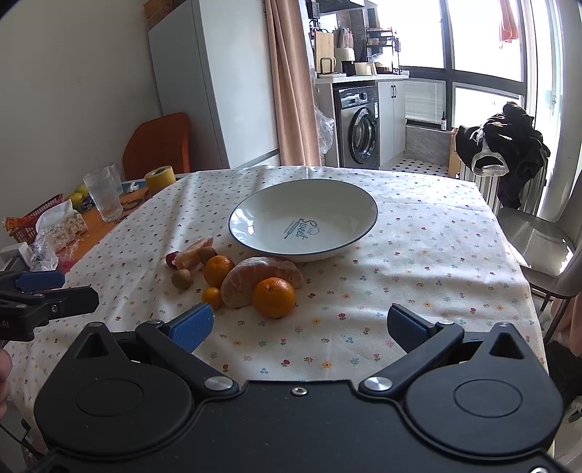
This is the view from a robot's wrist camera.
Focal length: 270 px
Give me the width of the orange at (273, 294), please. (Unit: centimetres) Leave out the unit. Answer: 4.2
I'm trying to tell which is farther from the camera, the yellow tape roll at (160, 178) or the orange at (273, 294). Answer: yellow tape roll
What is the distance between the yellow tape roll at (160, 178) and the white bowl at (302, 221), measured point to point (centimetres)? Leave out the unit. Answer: 42.3
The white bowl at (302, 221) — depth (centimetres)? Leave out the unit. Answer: 40.2
